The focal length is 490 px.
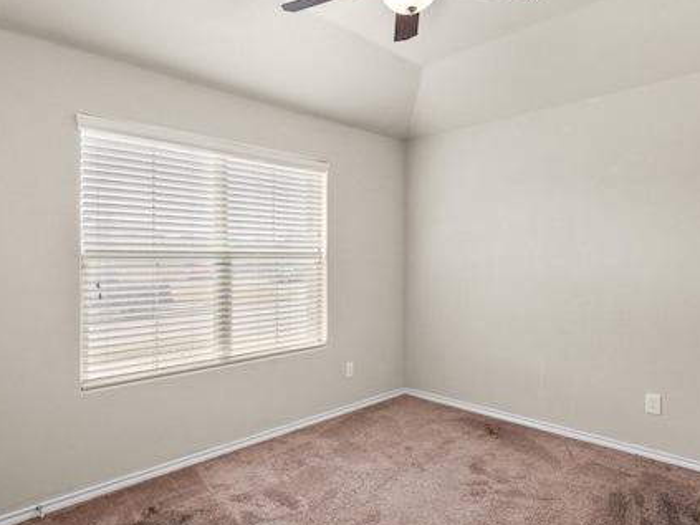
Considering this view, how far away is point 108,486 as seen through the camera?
104 inches

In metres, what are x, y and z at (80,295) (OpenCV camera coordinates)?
(-1.42, 0.17, 2.53)

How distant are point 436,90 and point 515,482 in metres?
2.77

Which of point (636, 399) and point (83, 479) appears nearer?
point (83, 479)

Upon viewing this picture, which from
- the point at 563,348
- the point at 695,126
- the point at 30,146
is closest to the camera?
the point at 30,146

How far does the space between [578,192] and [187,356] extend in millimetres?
2872

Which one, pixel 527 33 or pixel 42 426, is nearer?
pixel 42 426

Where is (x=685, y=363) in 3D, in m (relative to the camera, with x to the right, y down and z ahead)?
(2.04, 0.61, 3.11)

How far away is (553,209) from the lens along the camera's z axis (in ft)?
12.1

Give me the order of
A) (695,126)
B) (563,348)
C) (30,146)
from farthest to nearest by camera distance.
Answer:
(563,348) → (695,126) → (30,146)

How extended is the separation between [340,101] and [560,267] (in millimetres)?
2004

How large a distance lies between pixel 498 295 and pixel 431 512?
6.27 feet

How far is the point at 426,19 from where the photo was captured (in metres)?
2.98

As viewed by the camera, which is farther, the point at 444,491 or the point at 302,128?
the point at 302,128

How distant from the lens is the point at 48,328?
7.97 feet

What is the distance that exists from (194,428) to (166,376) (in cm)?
39

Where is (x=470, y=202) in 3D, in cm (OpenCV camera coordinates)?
(99, -49, 413)

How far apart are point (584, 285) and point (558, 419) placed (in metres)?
0.99

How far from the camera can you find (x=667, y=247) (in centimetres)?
317

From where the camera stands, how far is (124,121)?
2.68m

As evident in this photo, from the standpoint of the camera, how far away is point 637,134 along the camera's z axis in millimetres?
3284

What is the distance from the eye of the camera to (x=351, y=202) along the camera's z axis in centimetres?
405

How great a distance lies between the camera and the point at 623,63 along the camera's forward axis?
313cm
